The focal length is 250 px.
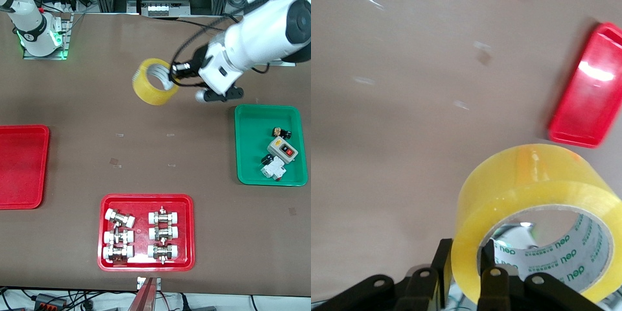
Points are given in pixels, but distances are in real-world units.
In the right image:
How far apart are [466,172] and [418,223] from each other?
0.651 ft

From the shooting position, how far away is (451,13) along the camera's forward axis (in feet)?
1.574

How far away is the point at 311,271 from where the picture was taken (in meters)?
0.633

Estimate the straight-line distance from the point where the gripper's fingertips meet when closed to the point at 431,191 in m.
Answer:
0.518

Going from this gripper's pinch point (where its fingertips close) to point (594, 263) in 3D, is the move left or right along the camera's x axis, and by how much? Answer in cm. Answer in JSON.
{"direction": "right", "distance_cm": 8.0}

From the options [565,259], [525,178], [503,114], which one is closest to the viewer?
[525,178]

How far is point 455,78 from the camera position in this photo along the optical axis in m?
0.549

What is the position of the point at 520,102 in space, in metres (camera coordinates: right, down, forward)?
(0.143, -0.139, 0.657)

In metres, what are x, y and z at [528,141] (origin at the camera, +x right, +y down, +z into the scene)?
(0.185, -0.042, 0.739)

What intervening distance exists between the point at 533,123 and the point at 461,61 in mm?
291

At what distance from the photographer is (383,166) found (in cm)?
57.7

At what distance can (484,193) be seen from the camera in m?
0.131

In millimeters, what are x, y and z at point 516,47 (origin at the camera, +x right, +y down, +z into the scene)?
(116, -250, 572)

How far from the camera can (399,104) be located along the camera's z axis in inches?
20.61

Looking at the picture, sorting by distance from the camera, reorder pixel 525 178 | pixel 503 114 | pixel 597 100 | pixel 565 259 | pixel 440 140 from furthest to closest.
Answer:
pixel 597 100, pixel 503 114, pixel 440 140, pixel 565 259, pixel 525 178

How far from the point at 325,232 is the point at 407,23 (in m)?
0.489

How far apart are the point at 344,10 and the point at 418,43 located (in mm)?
126

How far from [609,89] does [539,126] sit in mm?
281

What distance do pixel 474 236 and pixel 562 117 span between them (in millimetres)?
695

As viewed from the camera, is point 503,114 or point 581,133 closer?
point 503,114

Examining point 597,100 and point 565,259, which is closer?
point 565,259

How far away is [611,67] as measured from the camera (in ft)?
2.393

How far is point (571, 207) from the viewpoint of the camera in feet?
0.402

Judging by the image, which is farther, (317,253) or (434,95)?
(317,253)

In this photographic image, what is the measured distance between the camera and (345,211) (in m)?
0.592

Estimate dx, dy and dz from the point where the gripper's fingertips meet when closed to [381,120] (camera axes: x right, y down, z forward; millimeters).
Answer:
(-173, -135, 359)

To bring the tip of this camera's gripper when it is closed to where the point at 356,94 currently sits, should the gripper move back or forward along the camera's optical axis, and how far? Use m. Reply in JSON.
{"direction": "forward", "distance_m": 0.317}
